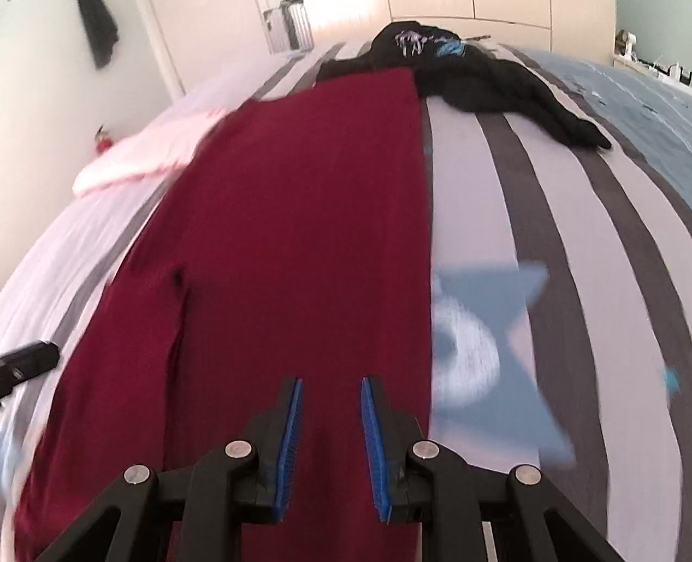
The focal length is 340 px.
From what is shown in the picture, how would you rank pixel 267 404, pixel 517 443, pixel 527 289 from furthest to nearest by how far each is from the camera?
pixel 527 289, pixel 267 404, pixel 517 443

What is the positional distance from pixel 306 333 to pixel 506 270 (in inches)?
5.16

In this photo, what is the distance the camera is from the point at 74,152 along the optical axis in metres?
1.343

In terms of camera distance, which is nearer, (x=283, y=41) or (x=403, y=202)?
(x=403, y=202)

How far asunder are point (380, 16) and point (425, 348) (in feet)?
5.302

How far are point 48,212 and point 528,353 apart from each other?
6.634 feet

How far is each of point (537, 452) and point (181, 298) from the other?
0.765 ft

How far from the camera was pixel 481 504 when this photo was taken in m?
0.060

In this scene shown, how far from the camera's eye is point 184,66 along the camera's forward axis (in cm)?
189.9

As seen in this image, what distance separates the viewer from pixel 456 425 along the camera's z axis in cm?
14.1

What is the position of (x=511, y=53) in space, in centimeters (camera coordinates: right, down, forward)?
(43.8, -59.8, 65.3)

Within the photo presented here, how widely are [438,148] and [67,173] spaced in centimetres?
197.6

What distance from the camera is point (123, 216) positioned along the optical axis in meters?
0.349

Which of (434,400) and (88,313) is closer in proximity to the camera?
(434,400)

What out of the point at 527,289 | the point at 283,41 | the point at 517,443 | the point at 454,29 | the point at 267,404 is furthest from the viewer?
the point at 283,41

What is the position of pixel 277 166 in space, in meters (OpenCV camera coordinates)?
(-0.068, -0.116, 0.321)

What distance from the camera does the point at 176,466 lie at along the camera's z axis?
0.458 feet

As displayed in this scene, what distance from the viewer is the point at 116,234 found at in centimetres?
32.4

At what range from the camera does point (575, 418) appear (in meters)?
0.129

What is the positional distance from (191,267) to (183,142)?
0.921ft

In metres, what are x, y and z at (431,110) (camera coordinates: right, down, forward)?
(0.116, -0.229, 0.399)

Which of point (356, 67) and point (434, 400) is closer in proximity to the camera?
point (434, 400)

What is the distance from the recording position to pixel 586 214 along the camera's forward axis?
0.224m
